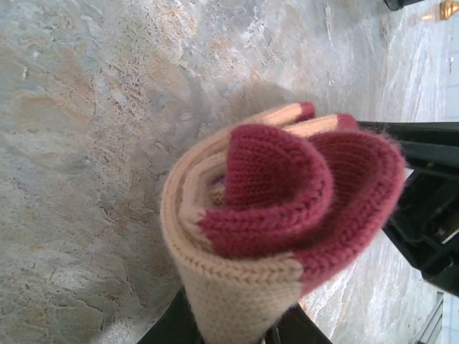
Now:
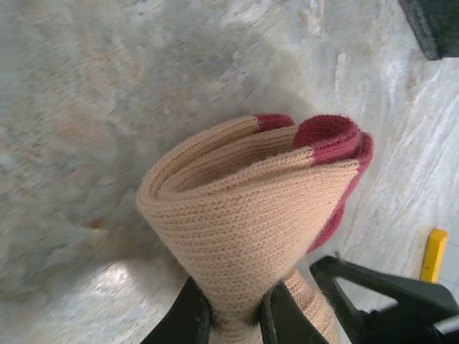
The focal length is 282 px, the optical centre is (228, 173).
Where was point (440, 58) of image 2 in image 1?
[401, 7]
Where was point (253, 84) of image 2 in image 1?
[271, 34]
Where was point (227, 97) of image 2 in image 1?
[255, 45]
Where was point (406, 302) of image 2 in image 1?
moved
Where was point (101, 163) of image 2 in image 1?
[181, 101]
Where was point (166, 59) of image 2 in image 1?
[209, 13]
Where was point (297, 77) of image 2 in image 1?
[300, 27]
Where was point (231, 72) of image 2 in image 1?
[254, 24]
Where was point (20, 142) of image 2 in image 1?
[126, 82]
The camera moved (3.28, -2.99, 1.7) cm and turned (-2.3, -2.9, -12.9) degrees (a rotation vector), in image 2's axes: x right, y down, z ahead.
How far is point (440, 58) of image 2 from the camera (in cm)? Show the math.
In image 1: (401, 7)
Lens distortion: small
Without the rotation = (401, 7) rotated by (2.3, 2.9, 12.9) degrees = (462, 32)
Parallax in y = 32 − 58 = -26 px
Pixels from centre = 32 − 173 = -141 px
Depth = (focal length × move down − pixels from centre × move ahead) ÷ parallax = (282 × (-2.99) − (-141) × 1.7) ÷ (-26) = (-843.18 − (-239.7)) ÷ (-26) = -603.48 ÷ (-26) = 23.2 cm
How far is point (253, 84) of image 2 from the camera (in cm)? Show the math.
In image 1: (271, 34)
Lens distortion: small
Without the rotation = (271, 34) rotated by (2.3, 2.9, 12.9) degrees = (319, 33)
Parallax in x = 319 − 253 = 66 px
Pixels from centre = 319 − 228 = 91 px
Depth = (focal length × move right − pixels from centre × move ahead) ÷ parallax = (282 × 3.28 − 91 × 1.7) ÷ 66 = (924.96 − 154.7) ÷ 66 = 770.26 ÷ 66 = 11.7 cm
